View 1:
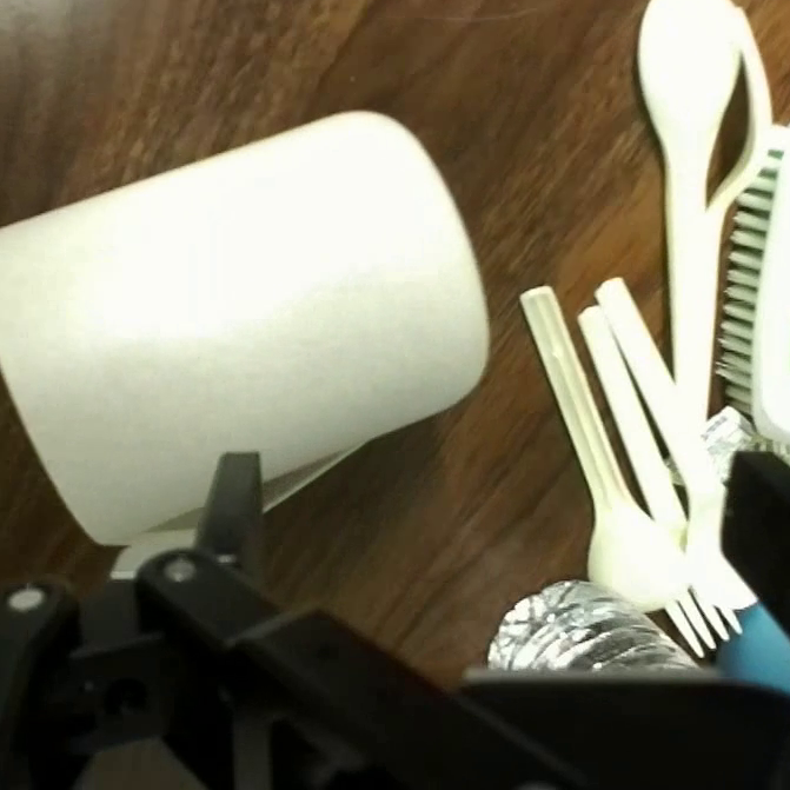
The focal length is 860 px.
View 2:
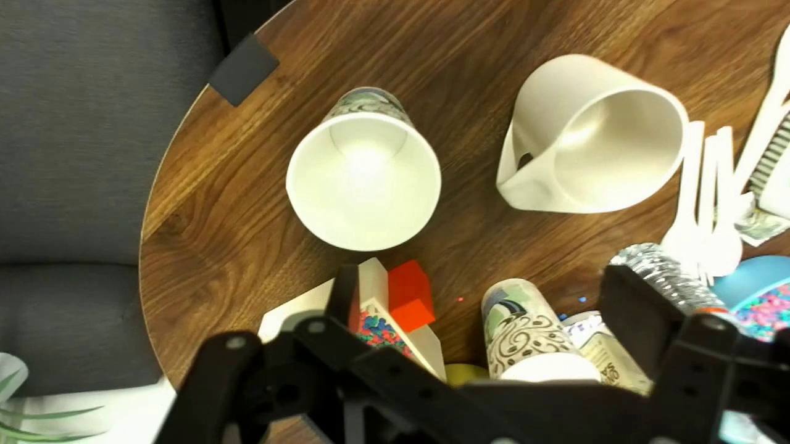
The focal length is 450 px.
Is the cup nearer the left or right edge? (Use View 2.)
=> Right
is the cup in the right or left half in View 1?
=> Left
